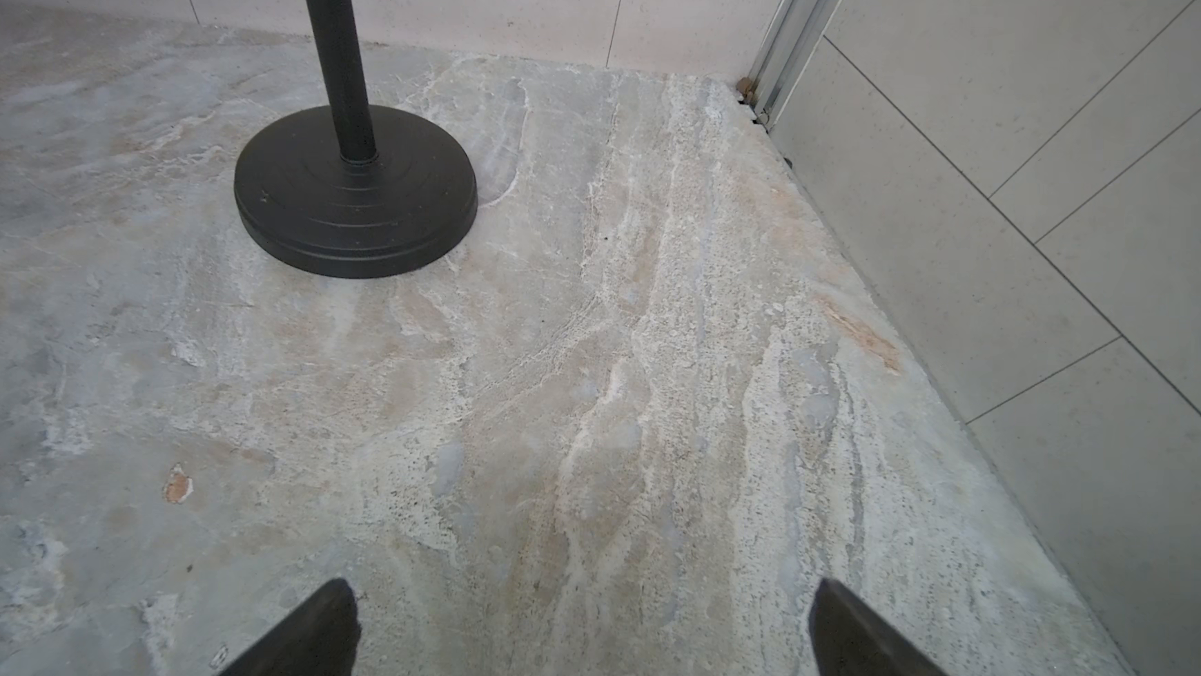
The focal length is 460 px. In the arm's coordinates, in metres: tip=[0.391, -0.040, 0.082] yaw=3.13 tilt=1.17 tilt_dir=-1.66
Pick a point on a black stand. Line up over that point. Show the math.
Black stand: pixel (355, 204)
Spot straight below the gripper: (537, 655)
Error right in the picture ≈ -0.100 m
Error up in the picture ≈ 0.161 m
Picture right, in the arm's axes = (cos(yaw), sin(yaw)) = (cos(3.13), sin(3.13)) = (-1.000, 0.012)
Picture up, in the arm's axes = (-sin(yaw), cos(yaw)) = (-0.012, -1.000)
Move = error right * picture right + error up * picture up = -0.100 * (-1.000, 0.012) + 0.161 * (-0.012, -1.000) = (0.098, -0.162) m
Target = tip + move = (0.391, -0.040) + (0.098, -0.162) = (0.489, -0.202) m
Length of the move = sqrt(0.098^2 + (-0.162)^2) = 0.189 m
Lined up already (within 0.02 m)? 0.189 >= 0.02, so no
